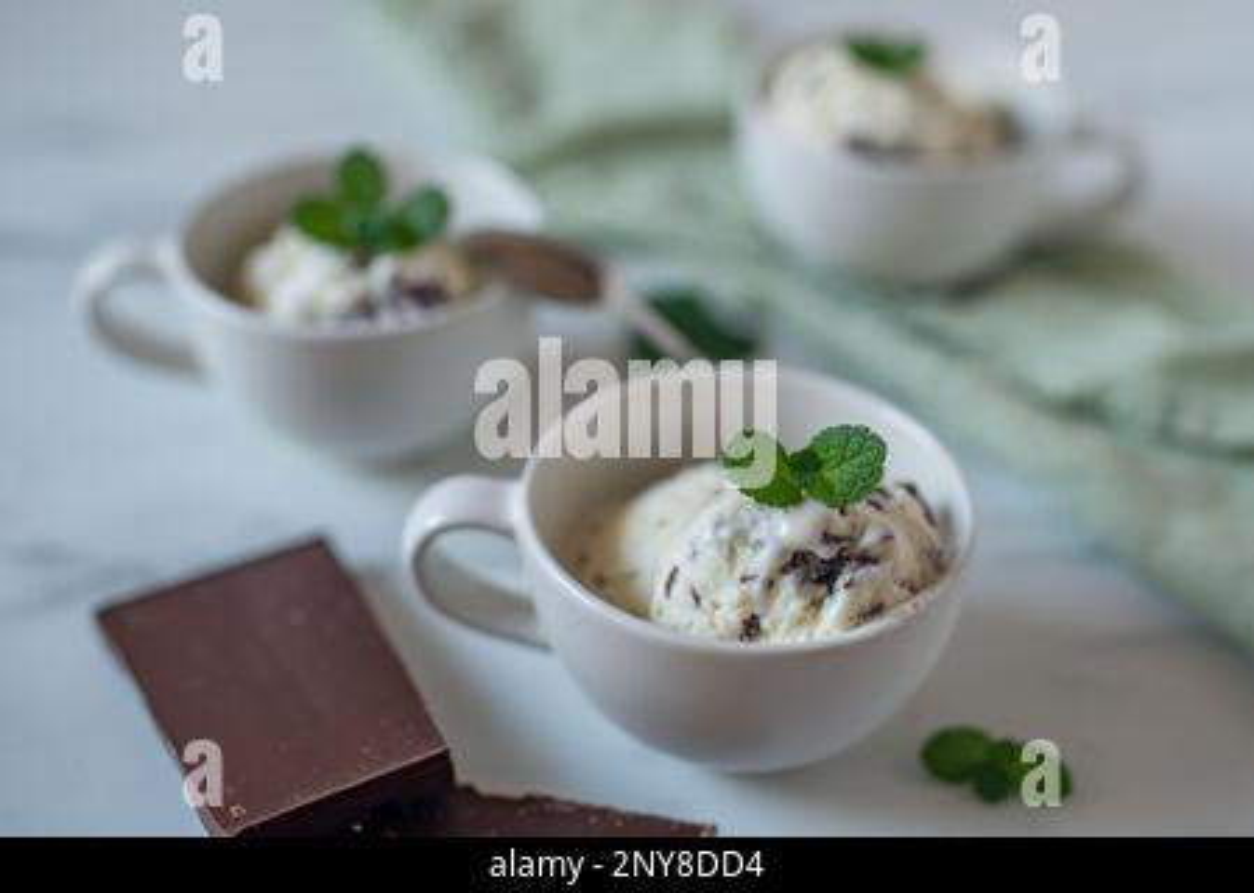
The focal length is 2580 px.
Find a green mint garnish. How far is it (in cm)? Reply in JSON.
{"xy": [370, 210], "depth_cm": 70.6}
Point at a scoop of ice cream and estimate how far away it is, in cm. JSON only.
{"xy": [761, 559], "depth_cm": 58.4}
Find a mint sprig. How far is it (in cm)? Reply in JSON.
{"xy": [808, 467], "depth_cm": 59.2}
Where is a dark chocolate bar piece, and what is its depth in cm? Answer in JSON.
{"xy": [518, 819], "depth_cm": 59.0}
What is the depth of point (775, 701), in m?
0.57
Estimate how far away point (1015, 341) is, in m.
0.74
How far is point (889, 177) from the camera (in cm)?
74.2
